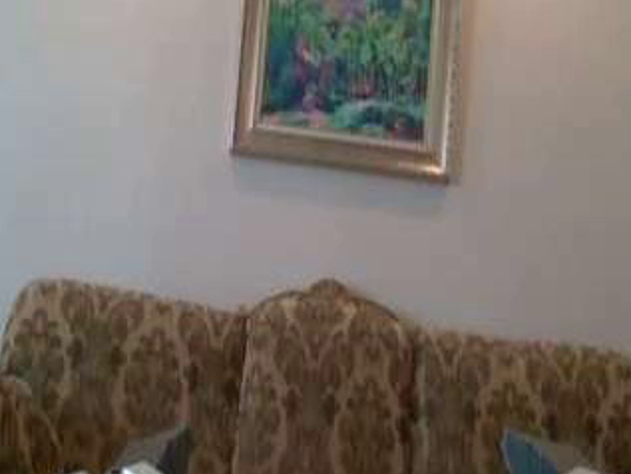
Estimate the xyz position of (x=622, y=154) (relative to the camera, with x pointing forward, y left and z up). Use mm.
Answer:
(2367, -1120, 227)

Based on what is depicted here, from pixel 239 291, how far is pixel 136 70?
71.6 centimetres

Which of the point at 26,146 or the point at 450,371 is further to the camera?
the point at 26,146

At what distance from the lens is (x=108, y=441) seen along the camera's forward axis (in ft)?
6.188

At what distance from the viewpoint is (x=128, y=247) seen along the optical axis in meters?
2.291

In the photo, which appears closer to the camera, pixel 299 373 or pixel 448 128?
pixel 299 373

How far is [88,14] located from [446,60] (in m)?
1.320

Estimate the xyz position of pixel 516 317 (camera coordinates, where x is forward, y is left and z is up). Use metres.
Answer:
(2.301, -0.713, -0.214)

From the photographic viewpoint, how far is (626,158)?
7.763 feet

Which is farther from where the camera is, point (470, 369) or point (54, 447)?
point (470, 369)

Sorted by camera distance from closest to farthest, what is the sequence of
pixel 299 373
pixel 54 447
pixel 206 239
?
pixel 54 447 → pixel 299 373 → pixel 206 239

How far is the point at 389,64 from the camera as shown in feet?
7.774

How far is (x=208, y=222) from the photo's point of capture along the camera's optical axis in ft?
7.578

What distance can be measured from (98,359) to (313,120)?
3.184 ft

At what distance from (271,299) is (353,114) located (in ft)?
2.006

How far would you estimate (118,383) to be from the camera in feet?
6.348

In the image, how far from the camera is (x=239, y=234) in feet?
7.576

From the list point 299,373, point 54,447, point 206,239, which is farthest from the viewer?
point 206,239

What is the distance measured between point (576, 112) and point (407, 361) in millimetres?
988

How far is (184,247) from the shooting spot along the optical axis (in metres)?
2.298

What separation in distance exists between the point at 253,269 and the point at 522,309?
37.82 inches

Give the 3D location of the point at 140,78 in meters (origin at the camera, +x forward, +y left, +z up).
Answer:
(2.348, 0.638, 0.433)

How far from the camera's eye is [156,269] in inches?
90.05
